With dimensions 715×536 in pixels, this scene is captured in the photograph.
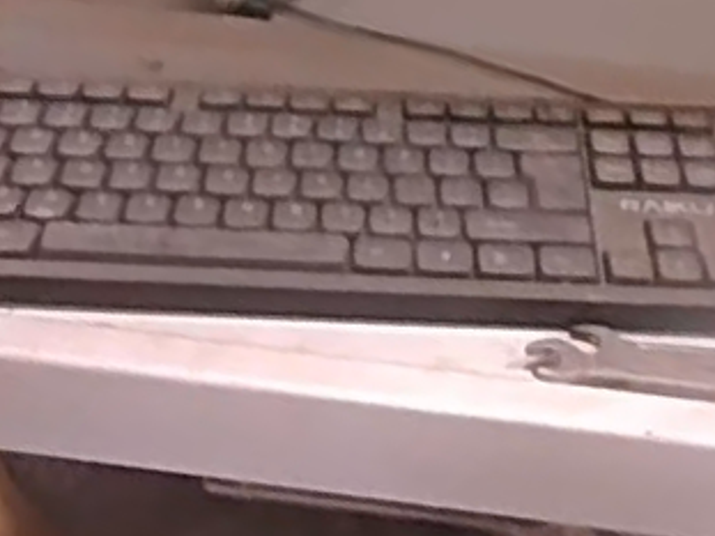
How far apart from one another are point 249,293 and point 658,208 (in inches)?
6.57

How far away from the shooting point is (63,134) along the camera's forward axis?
1.785 feet

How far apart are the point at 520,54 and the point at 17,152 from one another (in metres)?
0.257

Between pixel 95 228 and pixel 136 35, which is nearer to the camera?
pixel 95 228

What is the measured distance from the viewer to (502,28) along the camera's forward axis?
25.76 inches

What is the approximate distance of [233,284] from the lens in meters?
0.500

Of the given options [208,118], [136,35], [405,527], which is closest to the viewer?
[208,118]

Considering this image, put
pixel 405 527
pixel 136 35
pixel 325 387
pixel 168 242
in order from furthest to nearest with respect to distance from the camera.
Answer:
pixel 405 527
pixel 136 35
pixel 168 242
pixel 325 387

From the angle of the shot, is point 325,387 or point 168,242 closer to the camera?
point 325,387

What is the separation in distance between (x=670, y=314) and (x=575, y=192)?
0.068 metres

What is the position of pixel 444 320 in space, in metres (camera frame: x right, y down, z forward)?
(0.033, 0.020, 0.499)

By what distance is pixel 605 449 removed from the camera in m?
0.493

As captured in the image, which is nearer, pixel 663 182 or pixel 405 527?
pixel 663 182

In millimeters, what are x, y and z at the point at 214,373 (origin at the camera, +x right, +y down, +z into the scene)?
(-48, 35, 451)

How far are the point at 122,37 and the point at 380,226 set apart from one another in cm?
19.9

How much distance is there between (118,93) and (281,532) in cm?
28.5

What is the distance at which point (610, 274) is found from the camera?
50.4 centimetres

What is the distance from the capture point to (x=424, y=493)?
1.635ft

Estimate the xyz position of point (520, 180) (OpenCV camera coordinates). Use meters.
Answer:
(0.066, -0.035, 0.537)

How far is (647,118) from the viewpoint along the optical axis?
0.570m

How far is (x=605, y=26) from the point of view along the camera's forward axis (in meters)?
0.648

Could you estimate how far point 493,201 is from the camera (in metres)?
0.529

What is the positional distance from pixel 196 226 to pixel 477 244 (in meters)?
0.107
